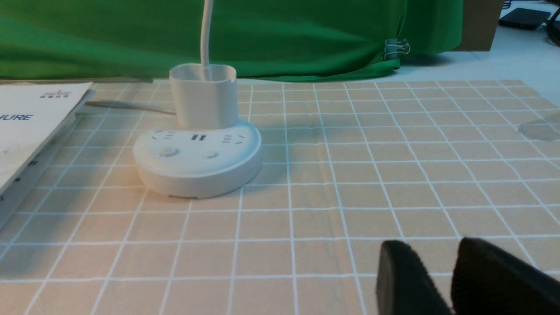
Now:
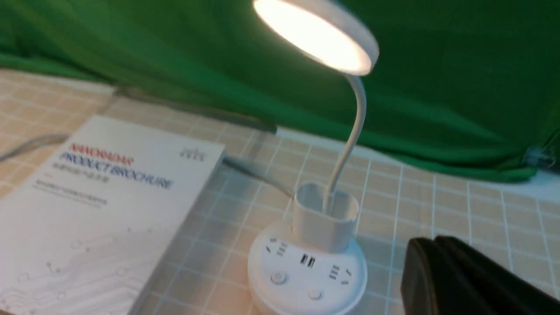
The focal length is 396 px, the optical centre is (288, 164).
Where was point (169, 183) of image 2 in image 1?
[27, 116]
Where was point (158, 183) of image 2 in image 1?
[15, 118]
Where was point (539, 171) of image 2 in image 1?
[402, 65]
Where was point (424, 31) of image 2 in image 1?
out of view
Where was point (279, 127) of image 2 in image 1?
[155, 79]
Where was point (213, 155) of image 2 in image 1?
[79, 90]
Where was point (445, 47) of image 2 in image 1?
out of view
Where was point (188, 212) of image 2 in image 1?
[53, 130]
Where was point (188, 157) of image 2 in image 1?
[50, 97]
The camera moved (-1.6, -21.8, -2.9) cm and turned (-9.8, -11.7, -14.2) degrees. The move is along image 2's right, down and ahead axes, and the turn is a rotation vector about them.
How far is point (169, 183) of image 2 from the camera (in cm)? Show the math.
In image 1: (27, 116)
Lens distortion: small
With the camera's turn undone = (27, 116) rotated by (9.8, 11.7, 14.2) degrees = (147, 4)
Parallax in y = 4 - 183 = -179 px
Pixels from centre = 4 - 164 = -160 px
Depth = (focal length * move down - pixels from centre * move ahead) / parallax = (396 * (-21.8) - (-160) * (-2.9)) / (-179) = (-8632.8 - 464) / (-179) = -9096.8 / (-179) = 50.8 cm
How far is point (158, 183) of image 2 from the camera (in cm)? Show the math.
In image 1: (15, 118)
Lens distortion: small
With the camera's turn undone = (15, 118) rotated by (9.8, 11.7, 14.2) degrees = (137, 3)
Parallax in y = 3 - 183 = -180 px
Pixels from centre = 3 - 164 = -161 px
Depth = (focal length * move down - pixels from centre * move ahead) / parallax = (396 * (-21.8) - (-161) * (-2.9)) / (-180) = (-8632.8 - 466.9) / (-180) = -9099.7 / (-180) = 50.6 cm
